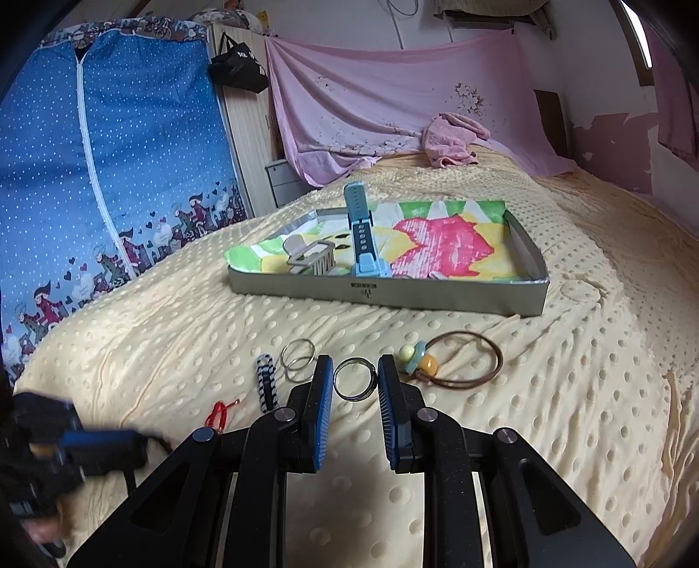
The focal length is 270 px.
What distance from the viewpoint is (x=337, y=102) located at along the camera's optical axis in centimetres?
133.0

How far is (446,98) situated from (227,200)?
138.9 centimetres

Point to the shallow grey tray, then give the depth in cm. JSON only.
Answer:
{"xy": [437, 299], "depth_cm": 21.9}

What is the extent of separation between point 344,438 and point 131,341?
281mm

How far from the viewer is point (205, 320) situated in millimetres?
273

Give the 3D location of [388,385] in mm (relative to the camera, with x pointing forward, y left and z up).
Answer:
(95, -14, -34)

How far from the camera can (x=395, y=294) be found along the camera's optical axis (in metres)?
0.232

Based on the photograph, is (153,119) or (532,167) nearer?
(153,119)

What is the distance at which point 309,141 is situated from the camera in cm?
136.0

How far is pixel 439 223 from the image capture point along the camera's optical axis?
0.392 meters

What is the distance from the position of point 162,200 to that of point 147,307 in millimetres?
780

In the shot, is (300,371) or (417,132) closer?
(300,371)

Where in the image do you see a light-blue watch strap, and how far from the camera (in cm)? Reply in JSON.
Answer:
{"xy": [359, 232], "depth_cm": 25.7}

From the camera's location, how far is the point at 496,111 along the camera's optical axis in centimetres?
116.4

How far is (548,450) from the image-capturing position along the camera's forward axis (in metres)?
0.102

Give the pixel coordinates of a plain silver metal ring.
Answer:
(355, 378)

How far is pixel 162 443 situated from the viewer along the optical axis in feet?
0.485

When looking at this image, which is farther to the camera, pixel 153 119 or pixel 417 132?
pixel 417 132

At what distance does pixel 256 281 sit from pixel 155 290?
18.6 cm

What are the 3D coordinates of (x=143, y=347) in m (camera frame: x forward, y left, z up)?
(0.240, 0.243, -0.061)
